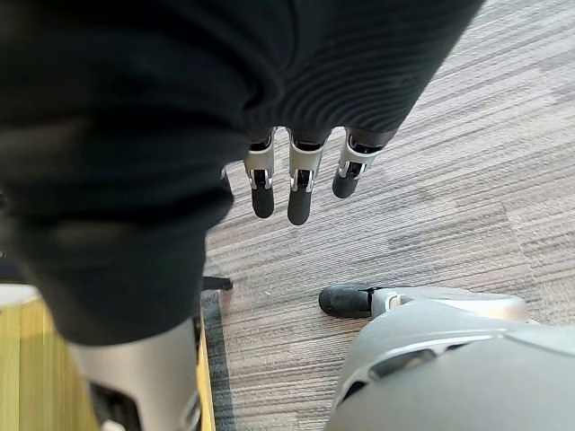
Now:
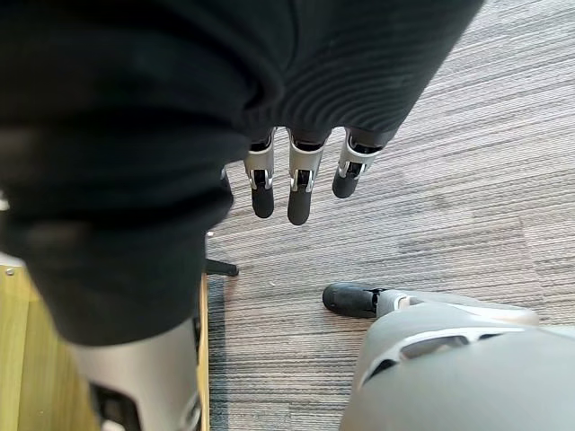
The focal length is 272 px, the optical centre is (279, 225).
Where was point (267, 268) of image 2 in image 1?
[261, 278]
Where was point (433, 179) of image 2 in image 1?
[414, 173]
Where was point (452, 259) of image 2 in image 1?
[441, 250]
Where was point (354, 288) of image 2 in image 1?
[349, 289]
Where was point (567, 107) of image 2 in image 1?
[535, 90]
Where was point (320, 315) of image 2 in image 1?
[318, 320]
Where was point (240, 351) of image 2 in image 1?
[242, 365]
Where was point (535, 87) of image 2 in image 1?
[501, 73]
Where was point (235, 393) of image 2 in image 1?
[241, 408]
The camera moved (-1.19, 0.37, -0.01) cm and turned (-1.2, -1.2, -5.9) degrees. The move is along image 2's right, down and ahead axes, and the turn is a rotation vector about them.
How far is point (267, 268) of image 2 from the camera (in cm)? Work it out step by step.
In image 1: (261, 278)
Lens distortion: small
With the camera's turn undone = (261, 278) rotated by (1.2, 1.2, 5.9) degrees = (262, 270)
Shift in x = 262 - 267 = -5 px, too small to triangulate
Depth by eye ≈ 61.8 cm
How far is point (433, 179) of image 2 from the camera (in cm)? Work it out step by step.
In image 1: (414, 173)
Lens distortion: small
With the camera's turn undone = (414, 173) rotated by (1.2, 1.2, 5.9) degrees = (427, 181)
Shift in x = 427 - 433 = -6 px, too small to triangulate
Depth by eye ≈ 53.4 cm
